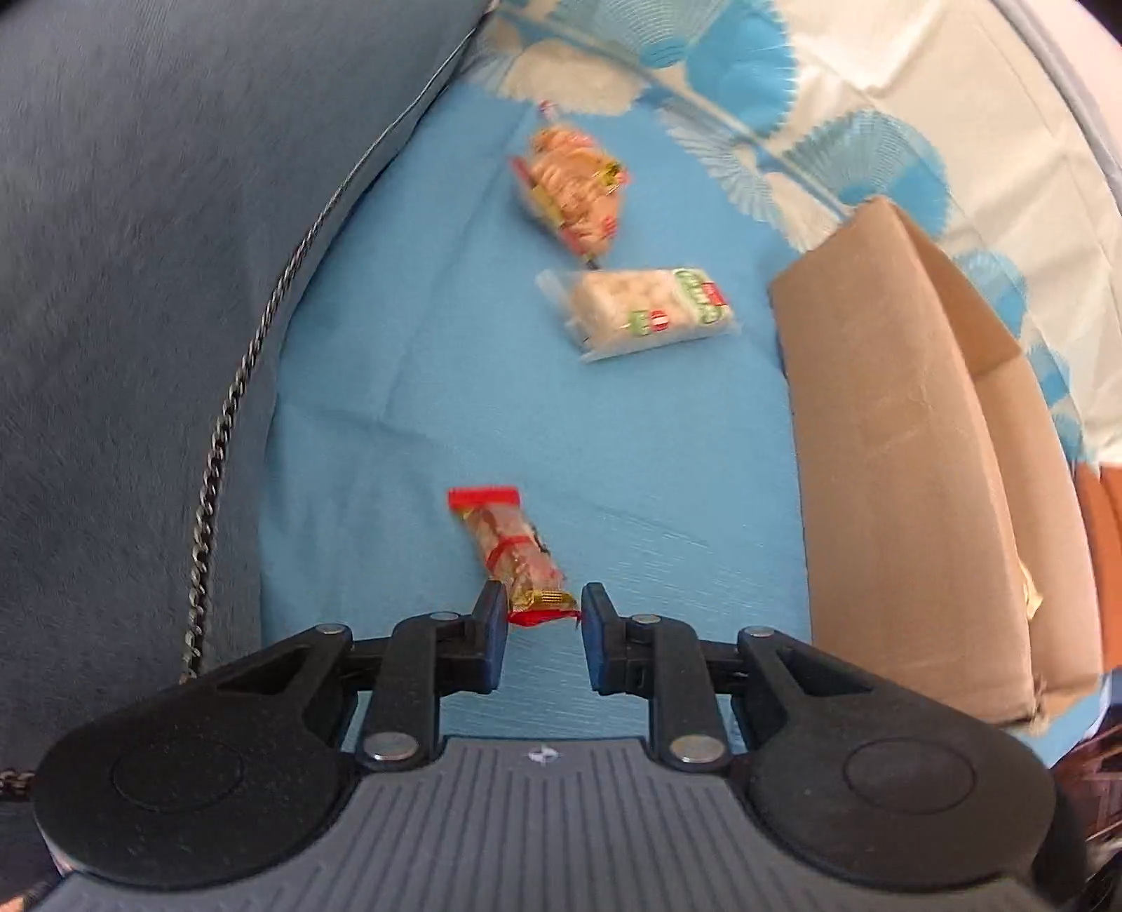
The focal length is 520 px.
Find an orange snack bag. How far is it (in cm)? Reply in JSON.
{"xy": [572, 189], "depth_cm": 26.4}
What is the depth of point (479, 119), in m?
0.325
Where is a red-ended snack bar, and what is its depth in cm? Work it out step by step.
Location: (516, 555)
Edges: (485, 567), (539, 538)
Apparent size = sqrt((539 - 485)**2 + (567 - 538)**2) = 61 px
Real size ~ 2.0 cm
Distance = focal length * real size / apparent size = 520 * 2.0 / 61 = 17.0 cm
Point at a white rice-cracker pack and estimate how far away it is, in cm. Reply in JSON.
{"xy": [642, 312], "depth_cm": 25.6}
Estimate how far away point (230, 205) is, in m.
0.101
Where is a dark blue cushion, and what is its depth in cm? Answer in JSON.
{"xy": [155, 210], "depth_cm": 7.4}
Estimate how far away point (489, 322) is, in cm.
25.0
